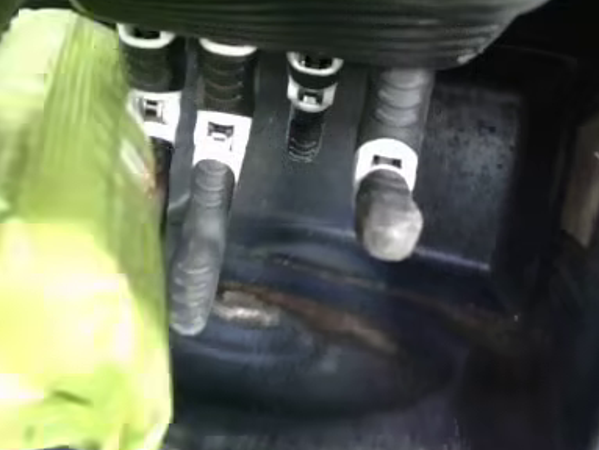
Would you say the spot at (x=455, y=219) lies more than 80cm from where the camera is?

No.

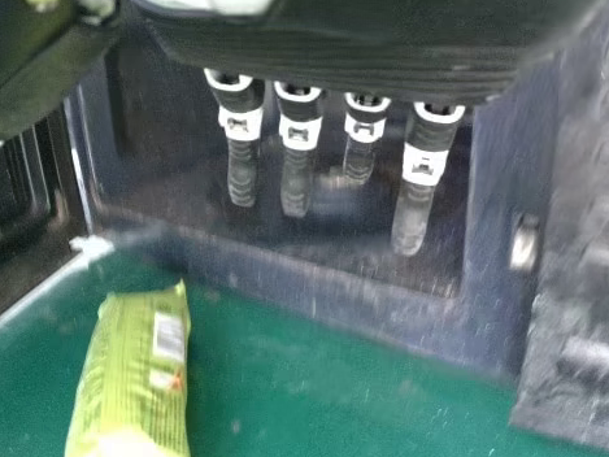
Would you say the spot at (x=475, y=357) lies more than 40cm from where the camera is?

No.

